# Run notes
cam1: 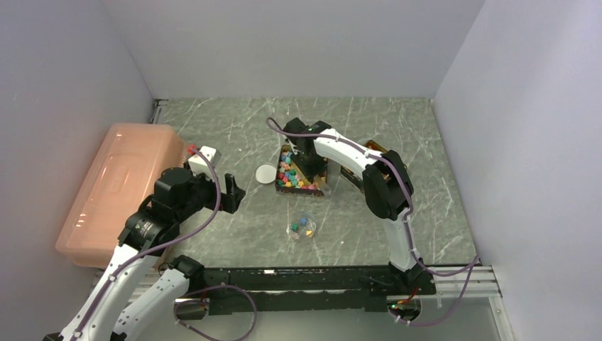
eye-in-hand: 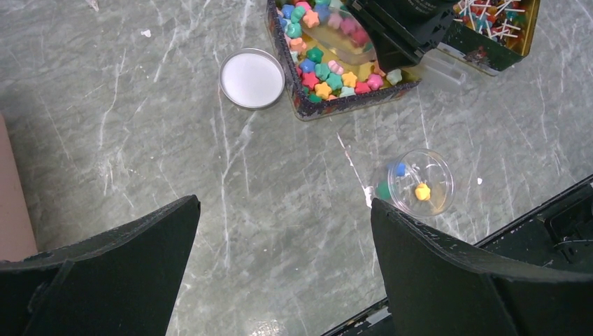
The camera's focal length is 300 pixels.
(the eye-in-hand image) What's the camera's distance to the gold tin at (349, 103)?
392 millimetres.
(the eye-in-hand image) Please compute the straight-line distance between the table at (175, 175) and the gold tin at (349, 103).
235 millimetres.
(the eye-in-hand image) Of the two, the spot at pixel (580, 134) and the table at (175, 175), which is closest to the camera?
The table at (175, 175).
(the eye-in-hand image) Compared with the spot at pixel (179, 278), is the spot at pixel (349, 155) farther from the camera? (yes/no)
Yes.
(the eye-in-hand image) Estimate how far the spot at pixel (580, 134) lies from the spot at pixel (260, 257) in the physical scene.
554 millimetres.
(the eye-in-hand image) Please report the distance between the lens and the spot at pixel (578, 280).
42 millimetres.
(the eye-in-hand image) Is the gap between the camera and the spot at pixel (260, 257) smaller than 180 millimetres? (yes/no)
No.
